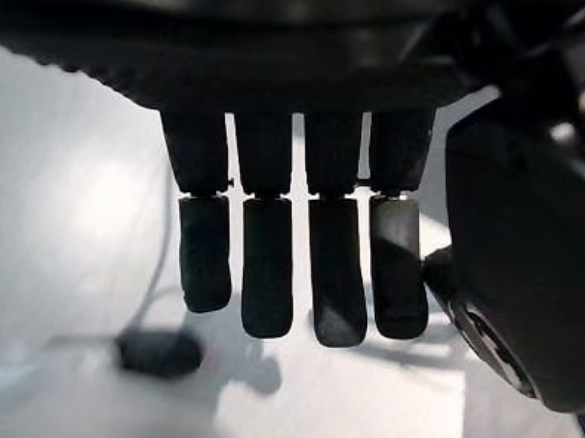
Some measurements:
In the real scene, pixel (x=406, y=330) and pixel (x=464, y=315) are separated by 43 mm, point to point.
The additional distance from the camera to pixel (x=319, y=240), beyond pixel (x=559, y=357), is 69 mm.
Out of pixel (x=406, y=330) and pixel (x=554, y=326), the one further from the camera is pixel (x=406, y=330).
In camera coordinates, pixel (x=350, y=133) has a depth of 129 mm.
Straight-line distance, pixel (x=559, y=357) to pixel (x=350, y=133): 80 mm.
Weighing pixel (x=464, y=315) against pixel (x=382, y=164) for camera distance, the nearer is pixel (x=464, y=315).
